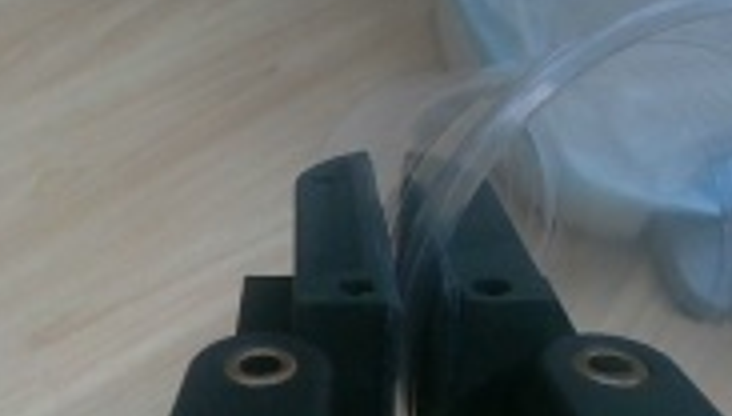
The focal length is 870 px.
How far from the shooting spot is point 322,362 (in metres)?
0.074

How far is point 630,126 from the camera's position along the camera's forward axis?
0.186 meters

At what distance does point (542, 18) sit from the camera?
9.26 inches

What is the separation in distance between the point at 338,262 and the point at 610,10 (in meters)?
0.156

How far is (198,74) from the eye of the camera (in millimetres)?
351

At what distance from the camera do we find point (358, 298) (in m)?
0.083

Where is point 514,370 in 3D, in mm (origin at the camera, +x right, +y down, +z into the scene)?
(14, 15, 82)

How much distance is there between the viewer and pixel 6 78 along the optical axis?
34.2 centimetres

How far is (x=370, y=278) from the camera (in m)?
0.086

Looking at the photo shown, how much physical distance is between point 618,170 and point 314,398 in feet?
0.436

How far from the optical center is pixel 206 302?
0.281 meters

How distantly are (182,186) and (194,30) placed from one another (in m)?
0.090

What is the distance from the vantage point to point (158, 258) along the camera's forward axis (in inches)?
11.47

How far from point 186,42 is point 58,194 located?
0.308 feet

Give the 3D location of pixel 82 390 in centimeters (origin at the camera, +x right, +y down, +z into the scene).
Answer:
(-8.6, 5.5, 25.8)

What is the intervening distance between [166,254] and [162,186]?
3.1 cm

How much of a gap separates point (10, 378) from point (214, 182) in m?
0.099

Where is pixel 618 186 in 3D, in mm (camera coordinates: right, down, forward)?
(53, -5, 188)
